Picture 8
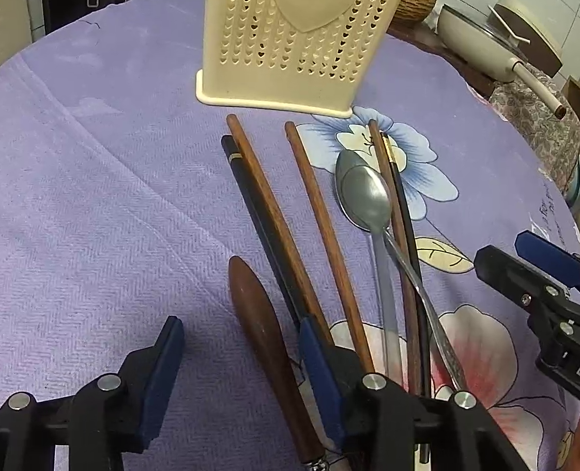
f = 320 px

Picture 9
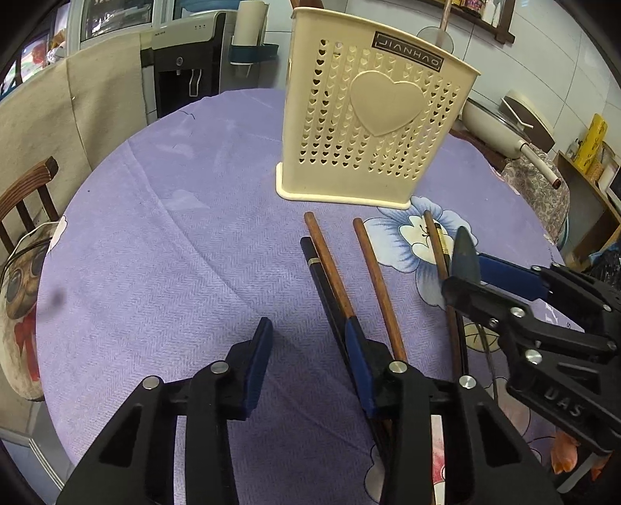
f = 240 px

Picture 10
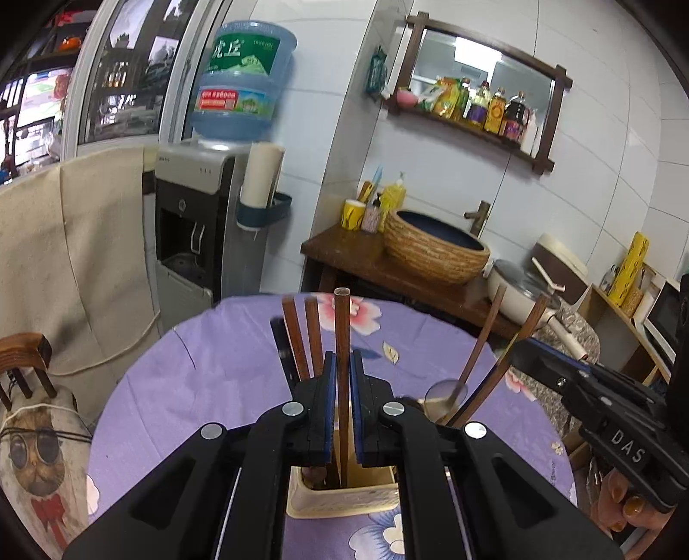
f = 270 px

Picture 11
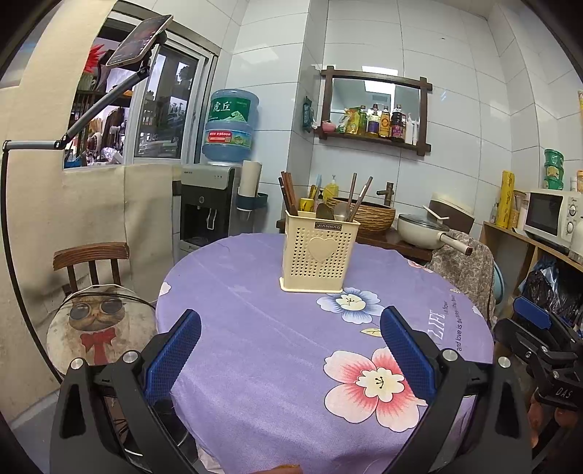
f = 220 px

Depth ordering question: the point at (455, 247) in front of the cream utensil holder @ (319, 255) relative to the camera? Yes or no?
no

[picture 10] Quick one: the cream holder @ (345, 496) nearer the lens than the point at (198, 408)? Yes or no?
yes

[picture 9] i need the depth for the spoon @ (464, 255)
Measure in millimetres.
roughly 119 millimetres

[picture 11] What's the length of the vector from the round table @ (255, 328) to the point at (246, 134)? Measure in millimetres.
roughly 981 millimetres

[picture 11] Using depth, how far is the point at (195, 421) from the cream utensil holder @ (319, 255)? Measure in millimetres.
roughly 351 millimetres

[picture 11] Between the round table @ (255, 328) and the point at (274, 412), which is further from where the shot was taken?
the round table @ (255, 328)

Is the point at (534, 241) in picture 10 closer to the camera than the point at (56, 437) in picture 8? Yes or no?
no

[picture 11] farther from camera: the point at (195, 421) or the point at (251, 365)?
the point at (251, 365)

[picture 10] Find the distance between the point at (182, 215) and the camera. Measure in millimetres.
roughly 658 millimetres

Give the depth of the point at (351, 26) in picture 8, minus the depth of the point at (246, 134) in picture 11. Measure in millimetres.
-818 millimetres

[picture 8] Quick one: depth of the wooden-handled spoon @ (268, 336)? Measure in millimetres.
roughly 125 millimetres

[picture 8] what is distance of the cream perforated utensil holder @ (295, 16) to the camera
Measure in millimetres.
roughly 177 millimetres

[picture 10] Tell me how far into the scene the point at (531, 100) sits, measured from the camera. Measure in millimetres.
roughly 683 millimetres

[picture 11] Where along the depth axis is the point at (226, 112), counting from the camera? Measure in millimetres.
roughly 908 millimetres

